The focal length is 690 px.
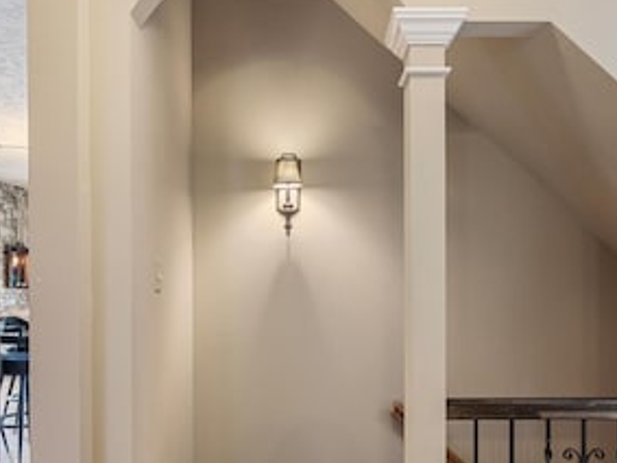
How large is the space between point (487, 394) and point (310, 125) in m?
1.71

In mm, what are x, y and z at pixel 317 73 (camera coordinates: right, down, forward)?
(49, -824, 3713)

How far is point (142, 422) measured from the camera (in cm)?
241

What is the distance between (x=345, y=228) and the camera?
3.66 meters

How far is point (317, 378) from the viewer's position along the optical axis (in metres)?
3.62

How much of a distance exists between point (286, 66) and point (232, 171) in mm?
622

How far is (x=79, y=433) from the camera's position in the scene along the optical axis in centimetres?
213

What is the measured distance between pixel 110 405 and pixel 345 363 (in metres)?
1.62

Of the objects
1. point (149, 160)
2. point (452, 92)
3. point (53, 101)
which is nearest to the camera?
point (53, 101)

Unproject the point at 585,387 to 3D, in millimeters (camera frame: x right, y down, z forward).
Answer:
(1466, 829, 3588)

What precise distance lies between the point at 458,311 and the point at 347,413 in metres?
0.80

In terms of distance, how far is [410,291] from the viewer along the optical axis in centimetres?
232

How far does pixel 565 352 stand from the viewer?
362 centimetres

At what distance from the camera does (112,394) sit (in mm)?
2254

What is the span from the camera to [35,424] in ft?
6.96

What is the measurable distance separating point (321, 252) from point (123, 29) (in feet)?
5.48

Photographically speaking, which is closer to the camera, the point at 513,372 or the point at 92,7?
the point at 92,7

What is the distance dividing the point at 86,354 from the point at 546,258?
8.09 ft

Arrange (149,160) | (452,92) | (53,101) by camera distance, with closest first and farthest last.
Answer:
(53,101), (149,160), (452,92)

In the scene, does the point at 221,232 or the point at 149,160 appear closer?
the point at 149,160

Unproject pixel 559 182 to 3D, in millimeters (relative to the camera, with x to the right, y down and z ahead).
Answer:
(1244, -236, 3430)

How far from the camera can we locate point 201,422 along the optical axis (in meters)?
3.59

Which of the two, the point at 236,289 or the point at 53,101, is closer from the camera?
the point at 53,101
